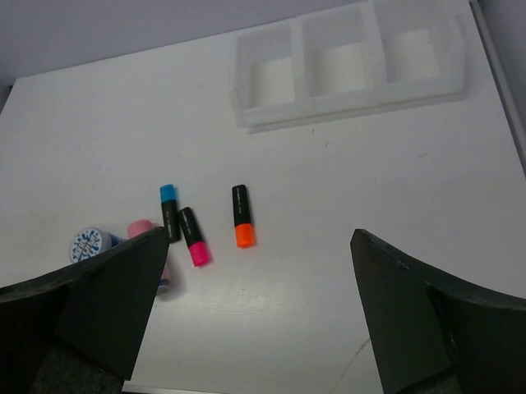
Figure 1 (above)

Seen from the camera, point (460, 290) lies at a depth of 78 mm.
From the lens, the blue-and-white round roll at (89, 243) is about 498 mm away.
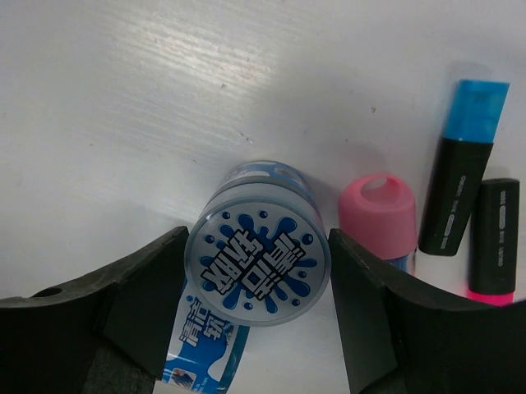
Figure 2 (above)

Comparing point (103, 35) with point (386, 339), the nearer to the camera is point (386, 339).
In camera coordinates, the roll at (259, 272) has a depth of 140 mm.
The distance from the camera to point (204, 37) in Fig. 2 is 179 mm.
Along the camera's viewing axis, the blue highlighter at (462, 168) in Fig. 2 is 182 mm out.
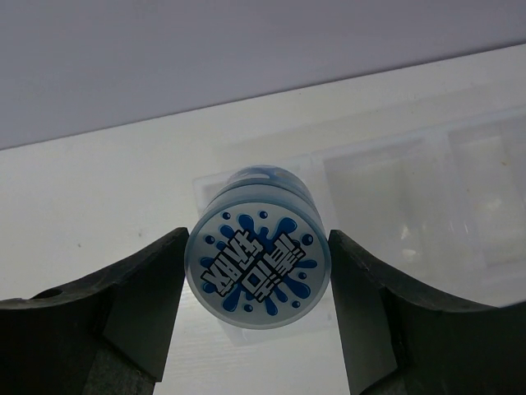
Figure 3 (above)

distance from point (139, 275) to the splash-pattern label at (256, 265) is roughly 55 mm
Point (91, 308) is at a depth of 69 mm.
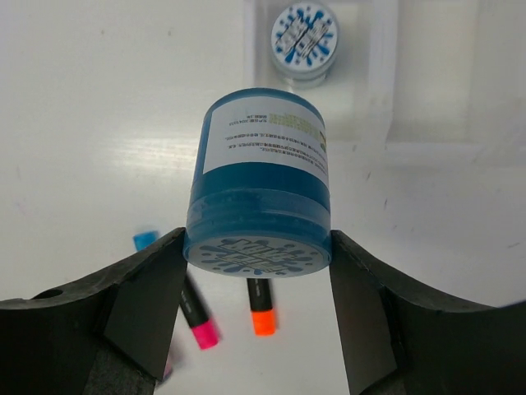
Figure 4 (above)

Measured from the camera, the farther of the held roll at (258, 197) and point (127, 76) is point (127, 76).
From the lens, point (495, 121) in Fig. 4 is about 327 mm away.
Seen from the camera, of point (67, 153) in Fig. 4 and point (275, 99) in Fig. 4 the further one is point (67, 153) in Fig. 4.
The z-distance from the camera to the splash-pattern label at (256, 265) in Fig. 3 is 139 mm.
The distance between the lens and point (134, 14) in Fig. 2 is 176 mm.
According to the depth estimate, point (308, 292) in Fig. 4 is 392 mm from the camera.
